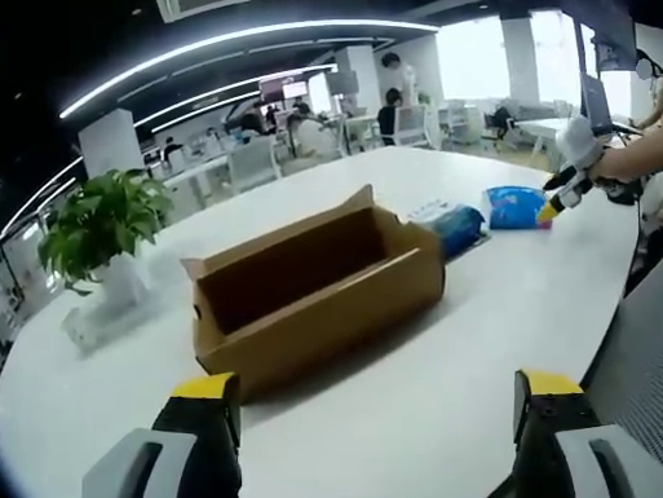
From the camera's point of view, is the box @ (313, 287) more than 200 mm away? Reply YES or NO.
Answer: YES
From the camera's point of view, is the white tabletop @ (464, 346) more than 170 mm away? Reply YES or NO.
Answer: YES
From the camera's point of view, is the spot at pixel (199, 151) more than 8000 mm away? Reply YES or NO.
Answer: NO
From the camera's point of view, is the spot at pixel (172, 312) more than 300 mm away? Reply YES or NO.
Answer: YES
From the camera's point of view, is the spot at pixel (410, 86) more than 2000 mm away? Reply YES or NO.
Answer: YES
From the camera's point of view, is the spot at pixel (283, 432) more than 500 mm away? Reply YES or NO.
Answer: NO
